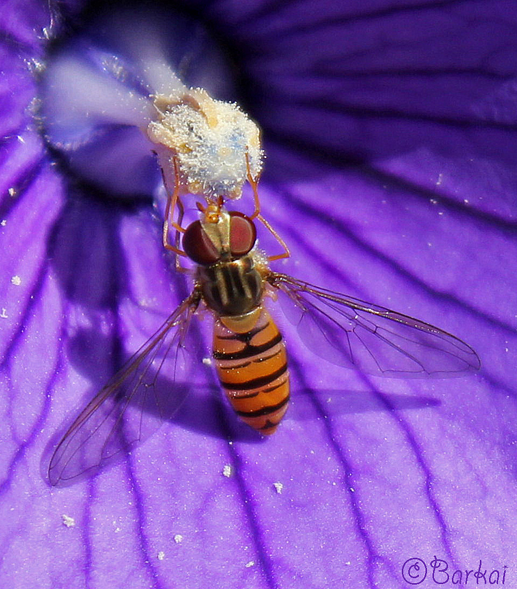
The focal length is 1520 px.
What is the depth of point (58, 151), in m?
0.07
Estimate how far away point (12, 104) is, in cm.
6.3
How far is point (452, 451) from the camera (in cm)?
6.3
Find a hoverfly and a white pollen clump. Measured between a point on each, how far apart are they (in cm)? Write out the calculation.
Hoverfly: at (251, 334), depth ≈ 6.1 cm
White pollen clump: at (205, 144), depth ≈ 6.1 cm
Offset across the image ≈ 0.8 cm
Depth offset = 6.1 − 6.1 = 0.0 cm
Straight-line distance = √(offset across the image² + depth offset²) = √(0.8² + 0.0²) = 0.8 cm
